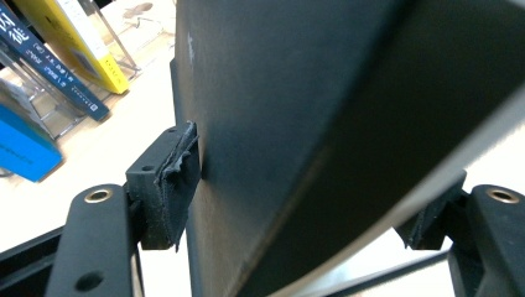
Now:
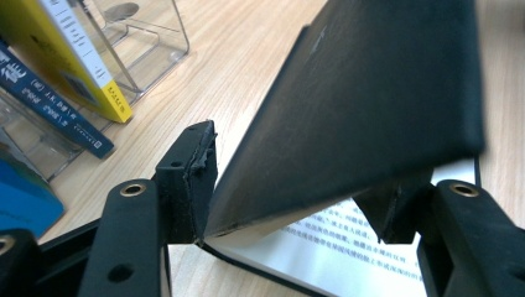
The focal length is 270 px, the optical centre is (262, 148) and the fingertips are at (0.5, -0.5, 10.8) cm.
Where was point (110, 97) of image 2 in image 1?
[107, 69]
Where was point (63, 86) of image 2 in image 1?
[74, 63]
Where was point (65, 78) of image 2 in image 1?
[73, 54]
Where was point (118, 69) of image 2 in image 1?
[121, 52]
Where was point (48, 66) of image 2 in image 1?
[61, 44]
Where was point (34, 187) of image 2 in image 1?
[39, 138]
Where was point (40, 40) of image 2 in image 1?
[51, 19]
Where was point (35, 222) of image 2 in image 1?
[37, 164]
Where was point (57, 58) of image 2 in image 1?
[64, 35]
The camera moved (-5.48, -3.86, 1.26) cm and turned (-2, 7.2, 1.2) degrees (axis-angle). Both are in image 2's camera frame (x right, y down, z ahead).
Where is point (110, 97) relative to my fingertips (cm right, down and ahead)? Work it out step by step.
In image 1: (107, 69)
Lens distortion: small
With the camera's turn undone = (107, 69) rotated by (2, -7.2, -1.2) degrees = (54, 55)
Disparity in x = 54 − 110 = -56 px
Pixels from centre = 54 − 262 = -208 px
Depth = (focal length × move right − pixels from centre × move ahead) ÷ disparity = (270 × (-5.48) − (-208) × 1.26) ÷ (-56) = (-1479.6 − (-262.08)) ÷ (-56) = -1217.52 ÷ (-56) = 21.7 cm
Right of the camera ≈ -12.3 cm
Down from the camera ≈ -4.2 cm
From the fingertips = (right, down, depth) − fingertips = (-12.3, -4.2, 21.7) − (0.5, -0.5, 10.8) = (-12.8, -3.7, 10.9) cm
Between the fingers? no
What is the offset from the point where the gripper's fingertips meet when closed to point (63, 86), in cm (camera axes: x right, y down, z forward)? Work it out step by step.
In image 1: (74, 63)
Lens distortion: small
With the camera's turn undone = (74, 63) rotated by (2, -7.2, -1.2) degrees = (13, 48)
Disparity in x = 13 − 63 = -50 px
Pixels from centre = 13 − 262 = -249 px
Depth = (focal length × move right − pixels from centre × move ahead) ÷ disparity = (270 × (-5.48) − (-249) × 1.26) ÷ (-50) = (-1479.6 − (-313.74)) ÷ (-50) = -1165.86 ÷ (-50) = 23.3 cm
Right of the camera ≈ -17.3 cm
Down from the camera ≈ -5.5 cm
From the fingertips = (right, down, depth) − fingertips = (-17.3, -5.5, 23.3) − (0.5, -0.5, 10.8) = (-17.8, -5.0, 12.5) cm
Between the fingers? no
